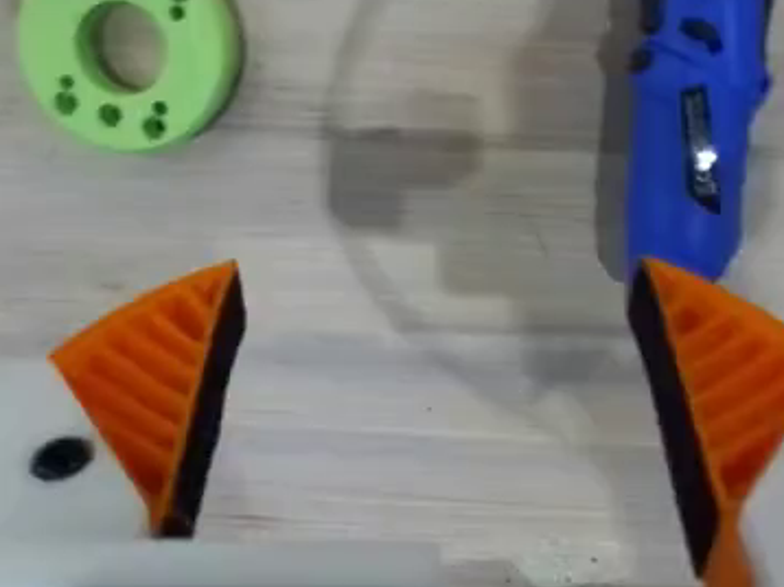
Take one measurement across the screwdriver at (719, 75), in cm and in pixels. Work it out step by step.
Real size ≈ 5.3 cm
Endpoints: (629, 68), (769, 79)
Apparent size = sqrt((769 - 629)^2 + (79 - 68)^2) = 140 px
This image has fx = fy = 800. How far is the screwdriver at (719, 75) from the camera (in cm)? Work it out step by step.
Depth = focal length * real size / apparent size = 800 * 5.3 / 140 = 30.3 cm
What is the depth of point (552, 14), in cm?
33.9
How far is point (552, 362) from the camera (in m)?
0.39
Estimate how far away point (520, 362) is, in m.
0.39
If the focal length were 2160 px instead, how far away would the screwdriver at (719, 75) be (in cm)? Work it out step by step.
Depth = focal length * real size / apparent size = 2160 * 5.3 / 140 = 81.8 cm
